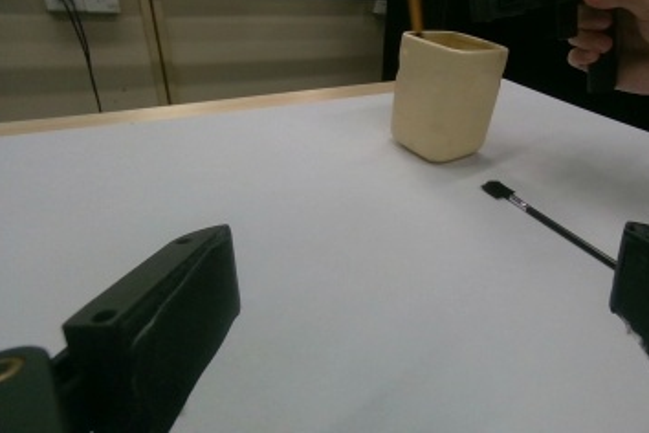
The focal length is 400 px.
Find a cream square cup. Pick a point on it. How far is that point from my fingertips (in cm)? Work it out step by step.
Where the fingertips would meet: at (419, 239), depth ≈ 11.4 cm
Cream square cup: at (448, 94), depth ≈ 35.4 cm
Forward = object depth - fingertip depth = 35.4 - 11.4 = 24.0 cm
Right of the fingertips ≈ 4.6 cm
Down from the fingertips ≈ -11.3 cm
Straight-line distance = sqrt(forward^2 + right^2 + down^2) = sqrt(24.0^2 + 4.6^2 + (-11.3)^2) = 26.9 cm
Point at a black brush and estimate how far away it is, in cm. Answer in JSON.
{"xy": [547, 217], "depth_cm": 34.2}
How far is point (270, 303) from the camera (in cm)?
22.6
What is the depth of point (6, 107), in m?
1.101
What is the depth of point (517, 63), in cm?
118.8
